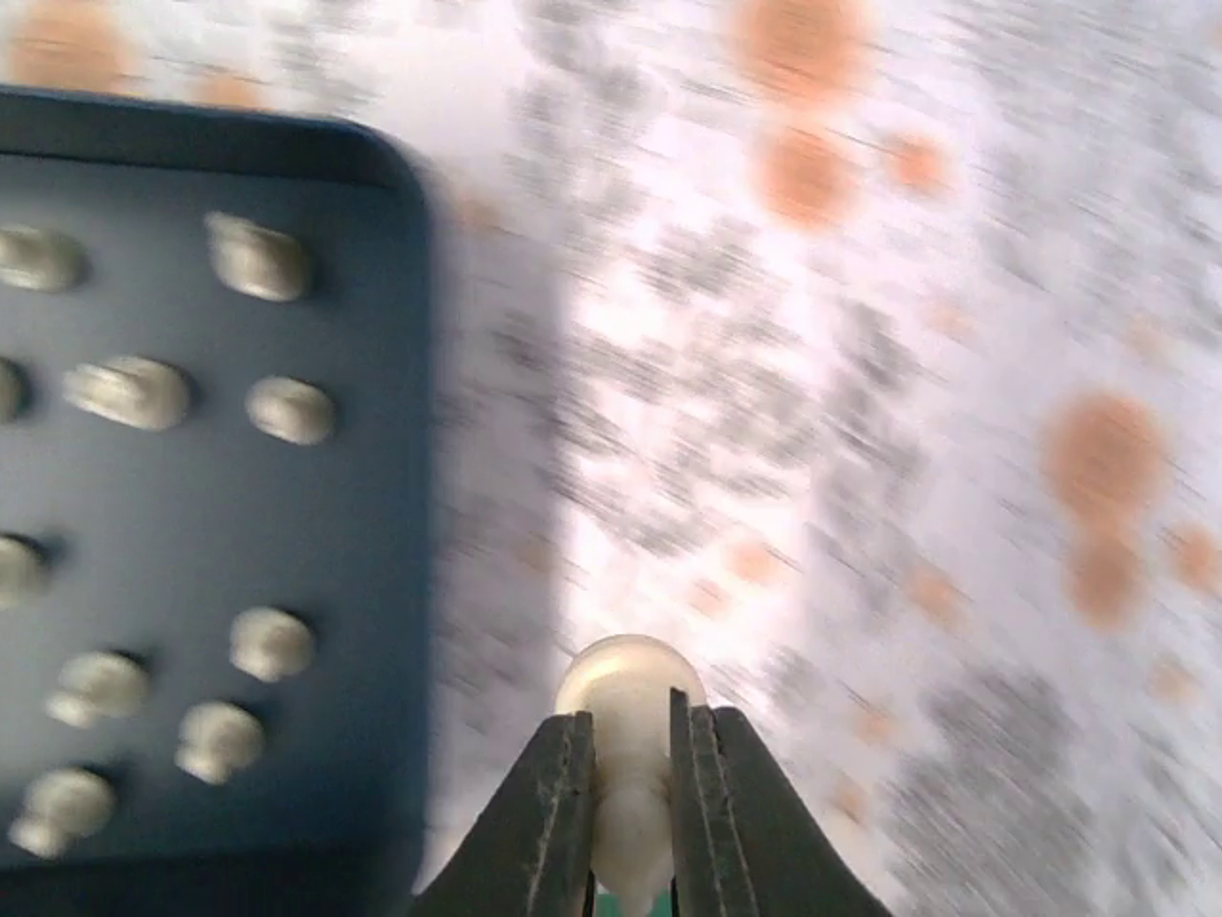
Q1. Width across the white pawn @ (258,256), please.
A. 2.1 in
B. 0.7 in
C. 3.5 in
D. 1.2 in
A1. B. 0.7 in

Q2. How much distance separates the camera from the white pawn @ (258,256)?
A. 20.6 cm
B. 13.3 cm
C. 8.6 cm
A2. A. 20.6 cm

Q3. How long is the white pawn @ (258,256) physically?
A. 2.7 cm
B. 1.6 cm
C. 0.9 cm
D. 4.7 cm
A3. A. 2.7 cm

